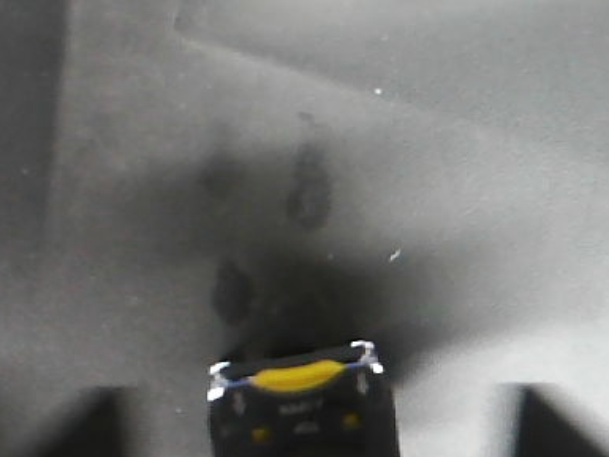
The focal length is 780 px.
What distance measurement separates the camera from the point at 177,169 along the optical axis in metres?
0.153

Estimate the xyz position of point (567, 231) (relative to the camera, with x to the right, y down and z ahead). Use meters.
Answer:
(0.054, 0.001, 0.161)

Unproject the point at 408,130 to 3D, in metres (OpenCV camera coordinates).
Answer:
(0.021, -0.020, 0.156)

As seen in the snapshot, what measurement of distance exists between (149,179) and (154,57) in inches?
0.92

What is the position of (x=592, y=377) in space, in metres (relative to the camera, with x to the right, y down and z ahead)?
(0.060, 0.031, 0.163)

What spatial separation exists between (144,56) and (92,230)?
1.37 inches

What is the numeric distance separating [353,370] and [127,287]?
0.051 metres

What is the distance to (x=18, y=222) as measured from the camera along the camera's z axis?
15.1 centimetres

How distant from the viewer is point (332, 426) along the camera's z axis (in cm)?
12.3

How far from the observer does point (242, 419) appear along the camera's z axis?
123 millimetres

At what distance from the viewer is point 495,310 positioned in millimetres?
161

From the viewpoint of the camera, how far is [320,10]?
0.153 metres

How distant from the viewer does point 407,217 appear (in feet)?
0.517

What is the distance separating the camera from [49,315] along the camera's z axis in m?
0.153

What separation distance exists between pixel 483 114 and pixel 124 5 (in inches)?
2.87

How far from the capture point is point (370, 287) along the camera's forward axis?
6.23 inches

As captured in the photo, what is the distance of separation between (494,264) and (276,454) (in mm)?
65

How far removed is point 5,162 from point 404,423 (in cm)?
9.4
